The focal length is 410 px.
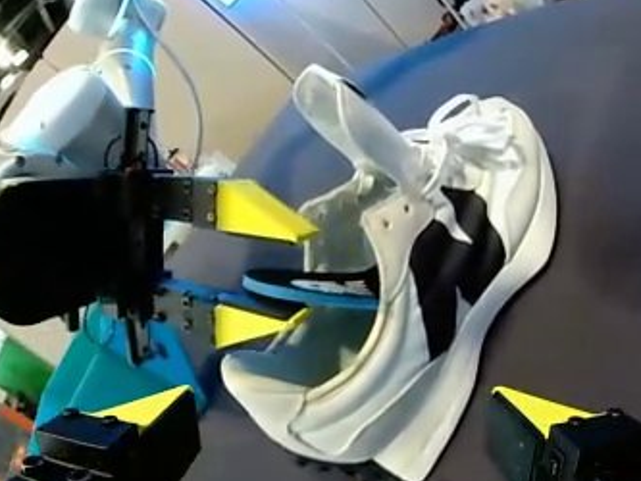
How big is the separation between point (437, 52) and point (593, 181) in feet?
1.386

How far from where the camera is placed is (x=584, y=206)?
9.03 inches

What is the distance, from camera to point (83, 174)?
6.82 inches

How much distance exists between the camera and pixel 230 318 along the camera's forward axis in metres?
0.171

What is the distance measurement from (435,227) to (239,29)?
2250 mm

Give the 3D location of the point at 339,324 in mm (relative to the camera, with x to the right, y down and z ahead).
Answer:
(10, 44, 211)

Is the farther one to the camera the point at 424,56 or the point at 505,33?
the point at 424,56

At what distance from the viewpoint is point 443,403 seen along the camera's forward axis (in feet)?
0.668

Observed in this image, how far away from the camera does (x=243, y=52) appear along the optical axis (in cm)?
208.8

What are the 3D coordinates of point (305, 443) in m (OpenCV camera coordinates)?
(-0.009, 0.100, 0.183)

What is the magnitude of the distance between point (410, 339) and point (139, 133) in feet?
0.553

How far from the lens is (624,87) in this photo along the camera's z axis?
9.80 inches

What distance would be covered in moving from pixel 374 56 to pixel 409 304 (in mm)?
2624

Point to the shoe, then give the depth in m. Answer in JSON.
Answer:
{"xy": [447, 270], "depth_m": 0.204}

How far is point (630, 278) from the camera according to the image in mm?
177

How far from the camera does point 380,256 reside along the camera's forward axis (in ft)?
0.625

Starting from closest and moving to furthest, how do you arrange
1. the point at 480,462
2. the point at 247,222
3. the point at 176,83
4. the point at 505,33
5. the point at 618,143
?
the point at 247,222
the point at 480,462
the point at 618,143
the point at 505,33
the point at 176,83

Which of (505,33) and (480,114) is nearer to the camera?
(480,114)
